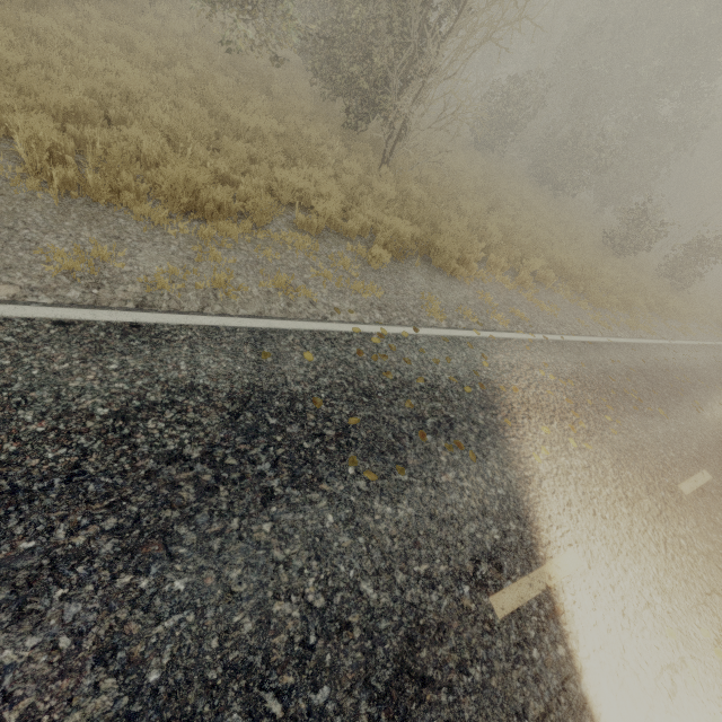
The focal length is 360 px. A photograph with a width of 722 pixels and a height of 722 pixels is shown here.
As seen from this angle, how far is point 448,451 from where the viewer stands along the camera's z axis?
4285 millimetres

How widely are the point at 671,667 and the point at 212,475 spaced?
16.0 feet

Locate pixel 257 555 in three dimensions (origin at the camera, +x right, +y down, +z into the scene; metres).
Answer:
(-0.77, 1.46, 2.70)

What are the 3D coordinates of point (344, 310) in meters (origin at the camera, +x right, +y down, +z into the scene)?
(-0.26, -0.79, 5.69)

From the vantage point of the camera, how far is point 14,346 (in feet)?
9.93

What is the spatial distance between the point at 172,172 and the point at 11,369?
355 centimetres

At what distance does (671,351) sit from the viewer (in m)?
11.8

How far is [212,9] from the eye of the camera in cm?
979

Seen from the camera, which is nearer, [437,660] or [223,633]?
[223,633]

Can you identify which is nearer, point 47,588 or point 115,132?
point 47,588

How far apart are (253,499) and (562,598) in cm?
320

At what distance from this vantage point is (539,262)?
10367 mm

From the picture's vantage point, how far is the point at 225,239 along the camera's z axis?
5.41 metres

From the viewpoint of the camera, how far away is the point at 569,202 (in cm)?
2573

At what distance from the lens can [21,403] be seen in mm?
2746

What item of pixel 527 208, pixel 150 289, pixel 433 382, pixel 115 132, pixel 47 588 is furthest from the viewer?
pixel 527 208

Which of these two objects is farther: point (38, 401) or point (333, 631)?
point (38, 401)

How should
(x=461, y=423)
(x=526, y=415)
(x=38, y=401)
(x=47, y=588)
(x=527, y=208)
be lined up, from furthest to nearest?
(x=527, y=208)
(x=526, y=415)
(x=461, y=423)
(x=38, y=401)
(x=47, y=588)

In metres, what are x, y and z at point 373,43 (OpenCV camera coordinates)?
(0.40, -9.76, 11.09)

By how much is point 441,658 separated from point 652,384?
9.09m

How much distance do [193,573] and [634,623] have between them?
442cm

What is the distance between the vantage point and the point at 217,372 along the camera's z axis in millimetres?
3691

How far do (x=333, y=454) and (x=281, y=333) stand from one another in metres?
1.74
